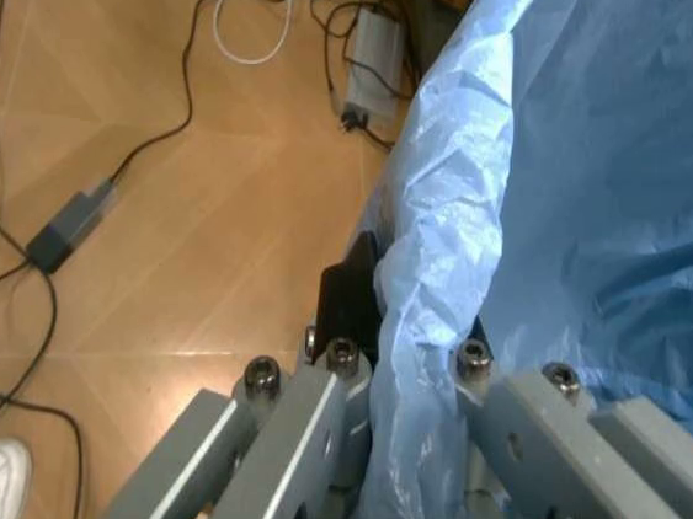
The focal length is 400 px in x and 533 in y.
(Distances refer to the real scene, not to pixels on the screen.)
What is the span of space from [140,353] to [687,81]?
852mm

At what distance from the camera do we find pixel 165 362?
793 mm

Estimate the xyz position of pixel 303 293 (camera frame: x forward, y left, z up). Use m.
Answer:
(0.892, 0.093, -0.055)

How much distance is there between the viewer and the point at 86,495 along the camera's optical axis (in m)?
0.703

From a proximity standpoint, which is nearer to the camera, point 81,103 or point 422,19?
point 81,103

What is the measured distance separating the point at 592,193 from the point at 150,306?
0.818 metres

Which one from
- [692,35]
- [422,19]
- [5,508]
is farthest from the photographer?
[422,19]

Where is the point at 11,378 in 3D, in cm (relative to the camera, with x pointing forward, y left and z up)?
(73.1, 60.3, -16.0)

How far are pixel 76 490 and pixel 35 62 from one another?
0.714 m

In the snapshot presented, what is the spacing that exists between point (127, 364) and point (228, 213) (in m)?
0.308

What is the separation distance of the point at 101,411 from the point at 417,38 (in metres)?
1.042

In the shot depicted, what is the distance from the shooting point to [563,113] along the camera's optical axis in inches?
6.81

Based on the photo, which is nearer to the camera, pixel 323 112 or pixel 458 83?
pixel 458 83

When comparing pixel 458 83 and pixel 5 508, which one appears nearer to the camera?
pixel 458 83

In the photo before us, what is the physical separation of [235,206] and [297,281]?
19.3cm

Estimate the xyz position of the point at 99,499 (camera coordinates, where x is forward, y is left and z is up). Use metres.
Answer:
(0.705, 0.431, -0.315)

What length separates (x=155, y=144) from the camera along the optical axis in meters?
0.919

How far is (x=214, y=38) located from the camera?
1.037 m

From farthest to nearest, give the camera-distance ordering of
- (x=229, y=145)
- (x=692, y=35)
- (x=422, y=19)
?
(x=422, y=19)
(x=229, y=145)
(x=692, y=35)

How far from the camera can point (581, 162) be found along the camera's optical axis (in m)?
0.184

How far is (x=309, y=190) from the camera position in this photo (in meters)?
0.969

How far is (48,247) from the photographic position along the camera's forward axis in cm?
78.1

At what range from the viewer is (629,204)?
184 millimetres
